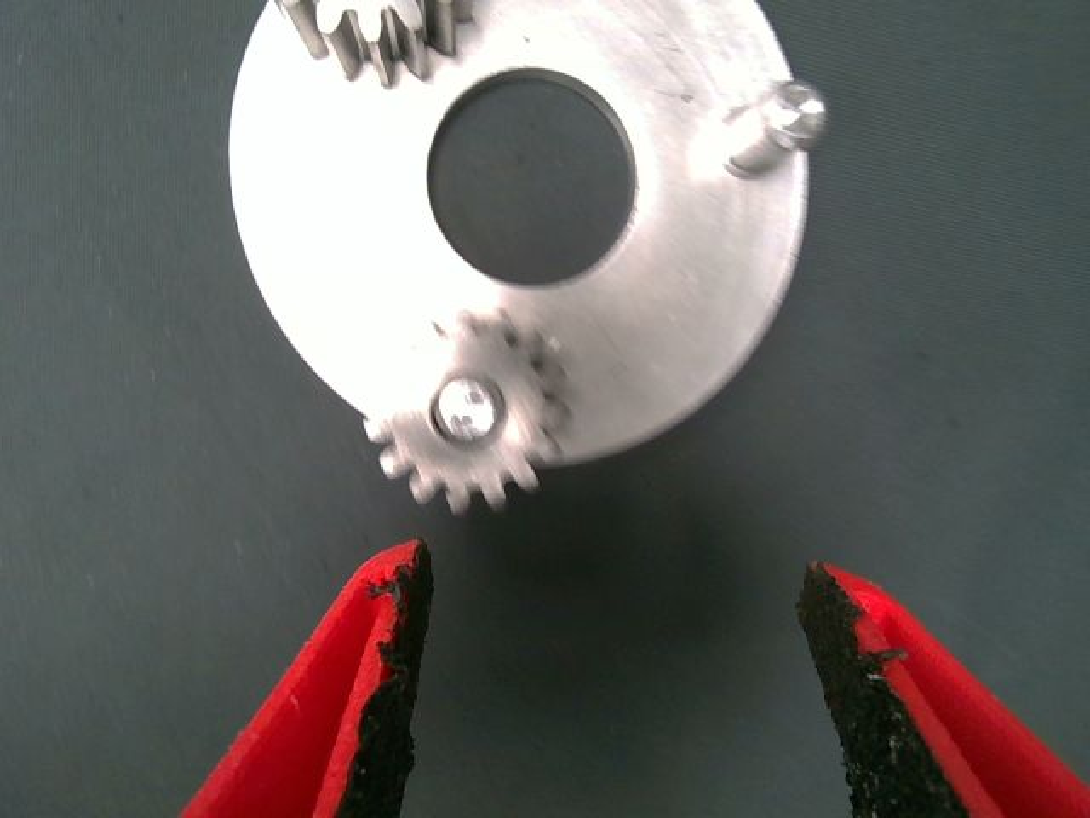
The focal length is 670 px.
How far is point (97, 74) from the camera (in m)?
0.145
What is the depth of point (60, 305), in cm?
15.0
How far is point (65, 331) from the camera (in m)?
0.151
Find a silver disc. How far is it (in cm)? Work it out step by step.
Position in the image: (353, 263)
Edges: (240, 230), (801, 230)
Apparent size = 801 − 240 = 561 px
True size ≈ 13.5 cm
Distance from the camera = focal length × true size / apparent size = 670 × 13.5 / 561 = 16.1 cm
